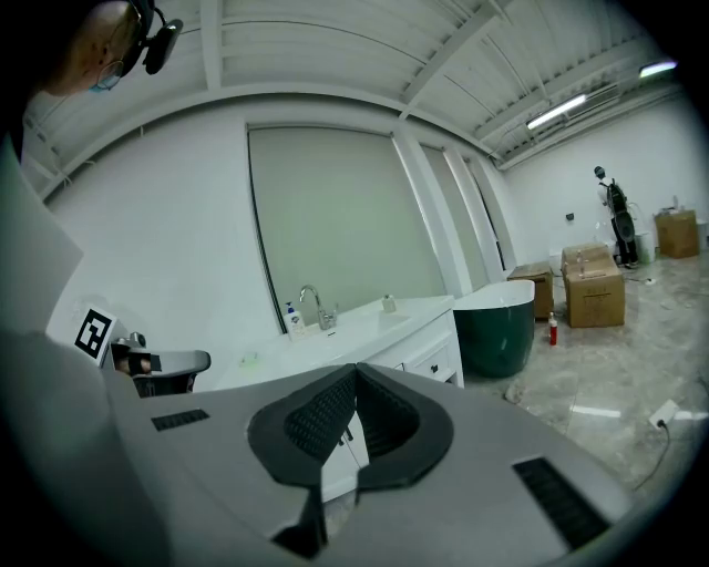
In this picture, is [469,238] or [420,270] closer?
[420,270]

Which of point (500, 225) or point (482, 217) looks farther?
point (500, 225)

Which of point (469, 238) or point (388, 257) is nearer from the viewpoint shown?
point (388, 257)

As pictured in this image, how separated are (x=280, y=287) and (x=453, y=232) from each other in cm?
171.5

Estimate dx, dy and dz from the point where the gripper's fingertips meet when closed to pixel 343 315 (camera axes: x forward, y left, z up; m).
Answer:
(0.927, 0.070, -0.159)

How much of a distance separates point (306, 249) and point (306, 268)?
5.34 inches

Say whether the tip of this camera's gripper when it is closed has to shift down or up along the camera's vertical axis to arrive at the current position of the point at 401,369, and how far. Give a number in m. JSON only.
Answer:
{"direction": "down", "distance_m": 0.275}

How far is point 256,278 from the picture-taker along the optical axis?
33.44 inches

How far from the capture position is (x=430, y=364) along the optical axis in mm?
628

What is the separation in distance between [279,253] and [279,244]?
0.208 ft

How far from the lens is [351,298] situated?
4.012 ft

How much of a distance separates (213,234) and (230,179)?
38.6cm

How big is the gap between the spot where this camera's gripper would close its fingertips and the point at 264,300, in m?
0.903

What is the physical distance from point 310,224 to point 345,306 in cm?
65.3

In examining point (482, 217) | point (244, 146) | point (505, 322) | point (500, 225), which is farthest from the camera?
point (500, 225)

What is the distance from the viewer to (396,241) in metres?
1.474

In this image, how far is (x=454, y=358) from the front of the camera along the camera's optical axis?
72.1 cm

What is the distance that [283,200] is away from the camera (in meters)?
1.109

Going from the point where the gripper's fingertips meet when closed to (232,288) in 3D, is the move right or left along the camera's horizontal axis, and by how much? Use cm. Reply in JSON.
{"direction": "left", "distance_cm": 66.6}

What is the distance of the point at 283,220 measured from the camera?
1.095 meters

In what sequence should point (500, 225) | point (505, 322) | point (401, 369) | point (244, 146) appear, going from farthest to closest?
point (500, 225), point (244, 146), point (505, 322), point (401, 369)

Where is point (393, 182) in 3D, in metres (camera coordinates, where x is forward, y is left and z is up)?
(1.587, -0.395, 1.044)

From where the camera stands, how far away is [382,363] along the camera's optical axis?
53.9 cm

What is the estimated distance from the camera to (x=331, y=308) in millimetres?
1153

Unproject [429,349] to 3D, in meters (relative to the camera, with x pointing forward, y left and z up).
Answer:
(0.620, -0.296, -0.276)

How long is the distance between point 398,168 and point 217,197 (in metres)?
1.755

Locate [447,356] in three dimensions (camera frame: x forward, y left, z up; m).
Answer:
(0.688, -0.424, -0.349)
